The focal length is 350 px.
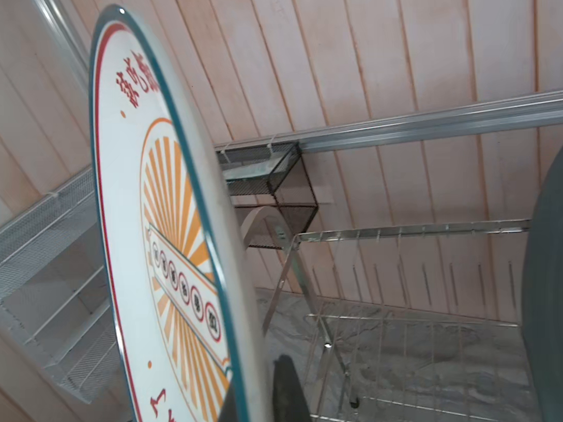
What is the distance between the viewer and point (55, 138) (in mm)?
683

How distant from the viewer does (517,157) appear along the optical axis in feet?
1.645

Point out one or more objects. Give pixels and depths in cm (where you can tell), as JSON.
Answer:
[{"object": "dish rack", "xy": [407, 229]}, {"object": "orange-sunburst plate", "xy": [165, 251], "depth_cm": 16.6}]

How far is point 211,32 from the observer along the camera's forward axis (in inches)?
22.94

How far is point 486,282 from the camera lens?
0.638 metres

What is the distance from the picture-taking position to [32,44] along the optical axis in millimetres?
643

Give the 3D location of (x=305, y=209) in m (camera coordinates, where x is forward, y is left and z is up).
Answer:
(0.643, -0.040, 0.004)

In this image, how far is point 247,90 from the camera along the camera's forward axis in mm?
618

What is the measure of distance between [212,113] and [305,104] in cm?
20.5

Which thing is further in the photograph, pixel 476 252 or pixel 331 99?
pixel 476 252

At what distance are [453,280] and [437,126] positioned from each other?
1.002 ft

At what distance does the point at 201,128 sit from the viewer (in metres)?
0.070

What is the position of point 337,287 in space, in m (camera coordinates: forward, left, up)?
(0.808, -0.122, -0.158)

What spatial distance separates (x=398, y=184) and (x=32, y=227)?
653 mm

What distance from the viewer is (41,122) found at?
2.168 feet

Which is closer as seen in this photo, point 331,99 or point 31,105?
point 331,99

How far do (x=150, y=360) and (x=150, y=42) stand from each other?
0.555 ft

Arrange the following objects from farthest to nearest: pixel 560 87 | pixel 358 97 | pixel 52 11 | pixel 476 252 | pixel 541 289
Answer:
1. pixel 52 11
2. pixel 476 252
3. pixel 358 97
4. pixel 560 87
5. pixel 541 289
